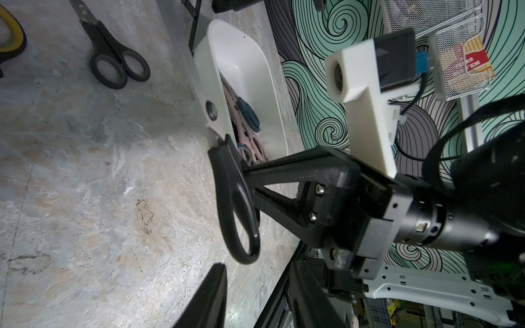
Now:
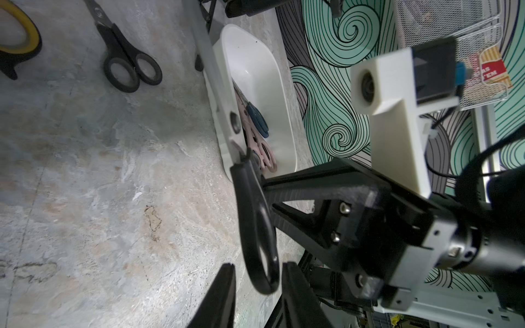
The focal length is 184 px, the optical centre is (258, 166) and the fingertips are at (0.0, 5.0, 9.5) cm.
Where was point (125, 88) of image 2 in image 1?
[113, 84]
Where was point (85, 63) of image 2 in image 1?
[71, 61]
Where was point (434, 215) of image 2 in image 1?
[392, 190]
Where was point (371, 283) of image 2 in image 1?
[342, 254]
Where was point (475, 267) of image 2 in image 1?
[442, 241]
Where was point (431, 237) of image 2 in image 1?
[391, 210]
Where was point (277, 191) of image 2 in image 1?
[258, 175]
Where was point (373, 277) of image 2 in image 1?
[343, 250]
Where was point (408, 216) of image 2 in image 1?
[374, 193]
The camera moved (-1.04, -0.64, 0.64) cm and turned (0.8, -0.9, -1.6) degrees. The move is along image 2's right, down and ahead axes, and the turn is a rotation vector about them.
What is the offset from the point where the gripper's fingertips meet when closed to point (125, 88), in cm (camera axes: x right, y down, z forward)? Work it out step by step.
In image 1: (113, 84)
Lens distortion: small
Corrected for the turn = (113, 84) rotated by (-0.8, 0.9, 1.6) degrees = (121, 84)
Disparity in x = 121 - 125 = -4 px, too small to triangulate
Estimated depth ~ 20.3 cm
Right of the camera ~ -14.7 cm
Down from the camera ~ -8.2 cm
From the fingertips = (right, down, depth) - fingertips = (-14.7, -8.2, 20.3) - (0.0, 5.0, 9.5) = (-14.7, -13.2, 10.8) cm
Would the fingertips close on that exact spot? no
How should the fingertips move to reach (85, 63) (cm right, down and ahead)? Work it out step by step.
In image 1: (71, 61)
Lens distortion: small
Corrected for the turn = (71, 61) rotated by (-0.8, 0.9, 1.6) degrees = (81, 61)
Disparity in x = 81 - 85 = -4 px, too small to triangulate
Estimated depth ~ 18.3 cm
Right of the camera ~ -17.2 cm
Down from the camera ~ -9.7 cm
From the fingertips = (right, down, depth) - fingertips = (-17.2, -9.7, 18.3) - (0.0, 5.0, 9.5) = (-17.2, -14.7, 8.8) cm
Would the fingertips close on that exact spot? no
